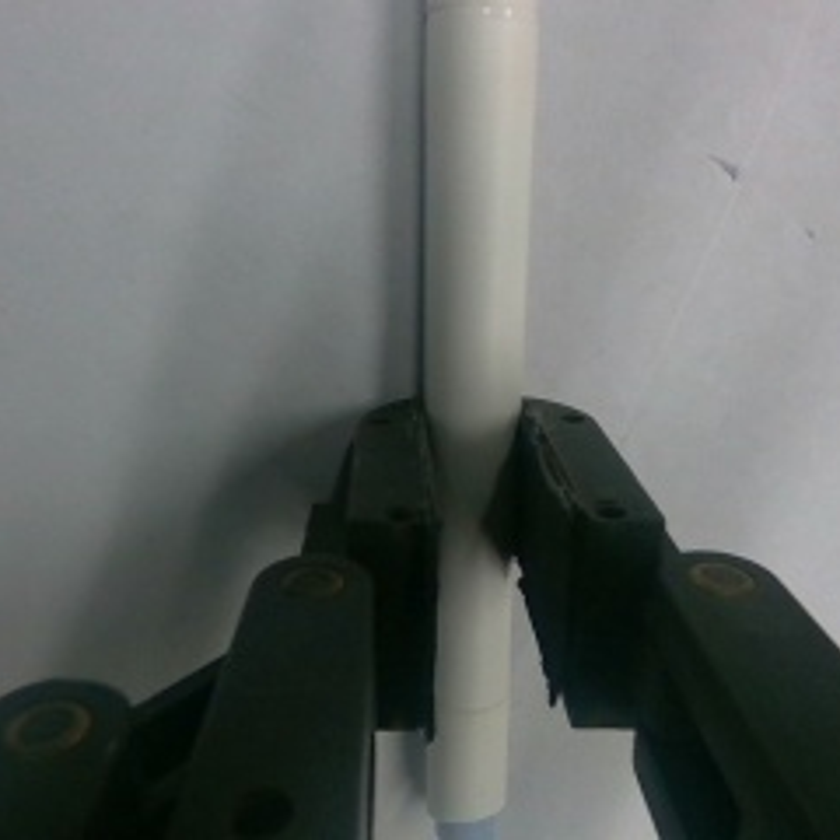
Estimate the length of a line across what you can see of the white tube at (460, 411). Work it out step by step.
Real size ~ 1.0 cm
Edge pixels: (428, 411), (516, 411)
Size in pixels = 516 - 428 = 88 px
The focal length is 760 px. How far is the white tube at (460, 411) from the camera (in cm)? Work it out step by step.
Distance from the camera = focal length * real size / size in pixels = 760 * 1.0 / 88 = 8.6 cm
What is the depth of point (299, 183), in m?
0.093
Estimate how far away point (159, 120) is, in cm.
8.7
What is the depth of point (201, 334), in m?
0.096
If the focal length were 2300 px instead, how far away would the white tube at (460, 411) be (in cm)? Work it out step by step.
Distance from the camera = focal length * real size / size in pixels = 2300 * 1.0 / 88 = 26.1 cm
